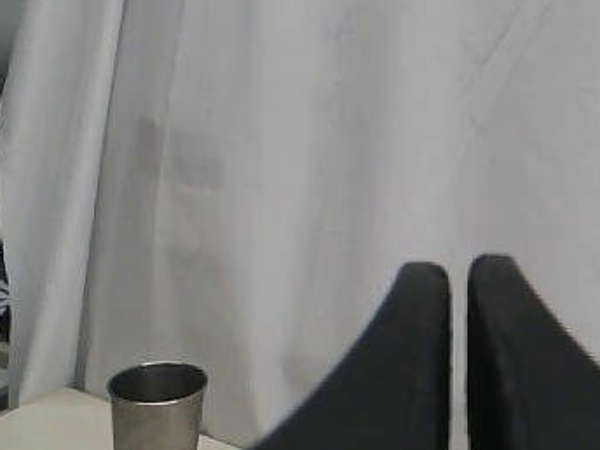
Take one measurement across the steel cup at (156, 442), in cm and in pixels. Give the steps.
Real size ≈ 7.3 cm
Endpoints: (113, 445), (197, 440)
Size in pixels = √((197 - 113)² + (445 - 440)²) = 84 px
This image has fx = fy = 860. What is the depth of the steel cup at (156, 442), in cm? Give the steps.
Distance = focal length · real size / size in pixels = 860 · 7.3 / 84 = 74.7 cm
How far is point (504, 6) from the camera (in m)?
0.799
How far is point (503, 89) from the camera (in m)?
0.806
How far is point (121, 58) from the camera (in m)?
1.005
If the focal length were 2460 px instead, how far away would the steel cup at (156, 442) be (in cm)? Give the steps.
Distance = focal length · real size / size in pixels = 2460 · 7.3 / 84 = 213.8 cm
